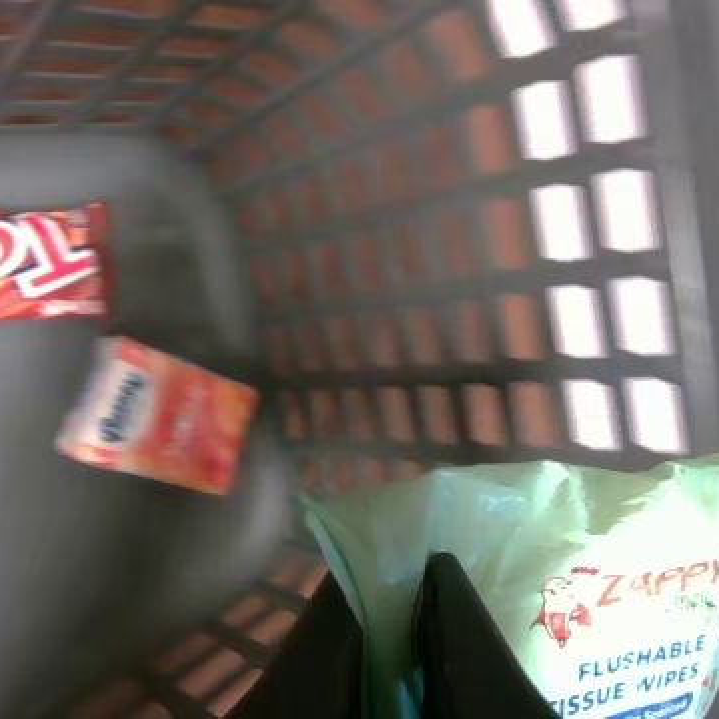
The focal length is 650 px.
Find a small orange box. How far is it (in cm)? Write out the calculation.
Position in the image: (158, 420)
Endpoints: (85, 392), (239, 454)
Span in the image = sqrt((239 - 85)**2 + (454 - 392)**2) = 166 px
Actual span ~ 7.3 cm
Depth = focal length * actual span / span in the image = 650 * 7.3 / 166 = 28.6 cm
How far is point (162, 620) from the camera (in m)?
0.300
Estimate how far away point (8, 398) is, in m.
0.261
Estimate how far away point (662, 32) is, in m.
0.192
